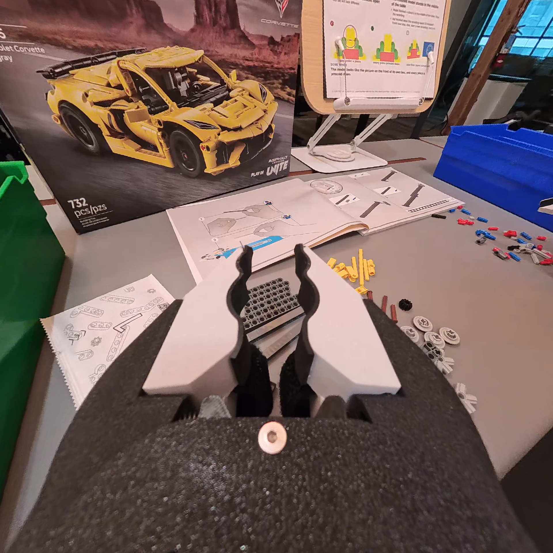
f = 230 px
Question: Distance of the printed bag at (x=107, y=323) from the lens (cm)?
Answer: 20.6 centimeters or so.

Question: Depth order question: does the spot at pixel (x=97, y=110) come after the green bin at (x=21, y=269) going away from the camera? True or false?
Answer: true

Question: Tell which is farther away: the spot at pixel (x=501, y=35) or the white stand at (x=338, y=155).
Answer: I'd go with the spot at pixel (x=501, y=35).

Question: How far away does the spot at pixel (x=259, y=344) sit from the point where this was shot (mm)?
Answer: 215 millimeters from the camera.

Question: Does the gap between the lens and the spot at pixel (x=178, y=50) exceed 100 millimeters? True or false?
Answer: true

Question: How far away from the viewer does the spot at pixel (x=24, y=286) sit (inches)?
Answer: 7.4 inches, roughly.

